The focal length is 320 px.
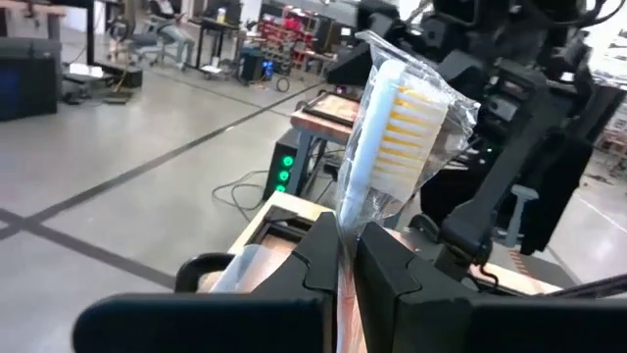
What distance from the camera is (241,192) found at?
249.6 cm

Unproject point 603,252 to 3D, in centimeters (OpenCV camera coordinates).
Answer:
(288.7, 73.5, 314.1)

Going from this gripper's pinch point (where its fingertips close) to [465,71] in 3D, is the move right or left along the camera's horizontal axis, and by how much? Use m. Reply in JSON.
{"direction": "right", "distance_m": 0.094}

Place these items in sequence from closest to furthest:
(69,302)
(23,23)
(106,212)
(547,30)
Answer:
1. (547,30)
2. (69,302)
3. (106,212)
4. (23,23)

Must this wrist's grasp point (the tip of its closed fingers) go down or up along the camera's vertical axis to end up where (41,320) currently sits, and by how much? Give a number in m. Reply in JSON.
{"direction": "down", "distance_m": 0.519}

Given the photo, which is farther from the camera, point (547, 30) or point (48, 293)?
point (48, 293)

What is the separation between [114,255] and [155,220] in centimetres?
35.8

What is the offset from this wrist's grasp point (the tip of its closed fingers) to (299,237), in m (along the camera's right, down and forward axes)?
(-0.042, 0.095, 0.509)

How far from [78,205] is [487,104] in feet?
7.28

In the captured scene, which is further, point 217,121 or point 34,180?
point 217,121

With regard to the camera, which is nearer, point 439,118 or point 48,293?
point 439,118

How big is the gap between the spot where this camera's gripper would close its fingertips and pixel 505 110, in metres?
0.18

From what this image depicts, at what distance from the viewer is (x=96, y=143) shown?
8.413 ft

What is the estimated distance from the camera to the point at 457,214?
1.886 feet

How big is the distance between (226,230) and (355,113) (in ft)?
3.60

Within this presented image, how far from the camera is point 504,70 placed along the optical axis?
214 millimetres

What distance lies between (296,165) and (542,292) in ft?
4.23

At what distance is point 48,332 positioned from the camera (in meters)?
1.17

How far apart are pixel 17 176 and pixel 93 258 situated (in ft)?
3.10

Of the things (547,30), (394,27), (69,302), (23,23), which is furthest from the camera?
(23,23)

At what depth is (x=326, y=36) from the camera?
5.09 metres

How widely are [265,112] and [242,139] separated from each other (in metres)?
1.31

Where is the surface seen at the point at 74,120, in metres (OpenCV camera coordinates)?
(-2.186, -0.535, 2.854)

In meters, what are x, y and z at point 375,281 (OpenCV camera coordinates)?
(0.013, 0.023, 0.071)

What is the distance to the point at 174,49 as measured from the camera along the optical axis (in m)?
5.21

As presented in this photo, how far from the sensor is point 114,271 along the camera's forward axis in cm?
149.5

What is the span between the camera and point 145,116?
3400mm
